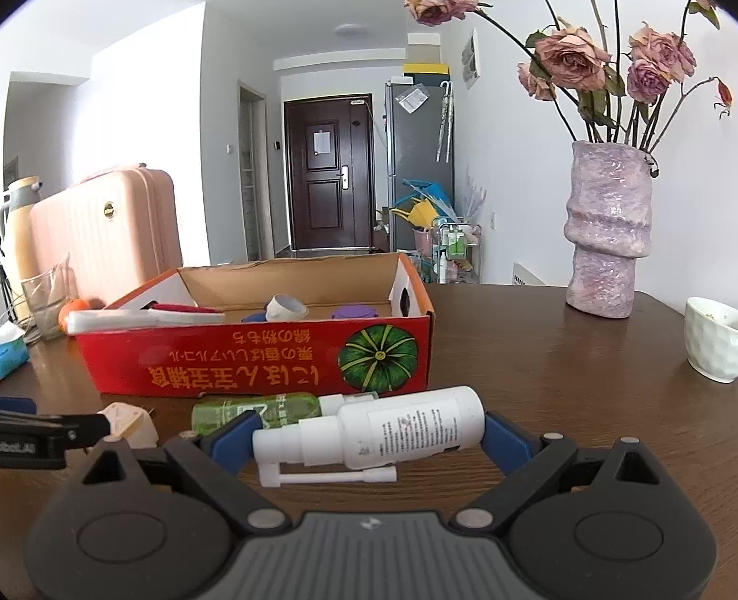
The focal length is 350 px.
> What's the range from the camera to point (x=226, y=158)?
approximately 288 centimetres
> If I'm looking through this camera, how far away is point (x=137, y=509)?
approximately 5 centimetres
> How far is point (x=219, y=74) to point (x=276, y=115)?
approximately 158 centimetres
> Does point (x=426, y=148) fall at a range of less than 120 centimetres from the camera?
no
> Which of point (x=264, y=439) or point (x=219, y=74) is the shorter distance from the camera?
point (x=264, y=439)
> Give me the depth of point (x=405, y=33).
approximately 307 centimetres
> Could you check if point (x=276, y=115) is closer to the camera than 600 centimetres?
yes
> Q: distance between point (x=226, y=158) and point (x=426, y=148)?
approximately 177 centimetres
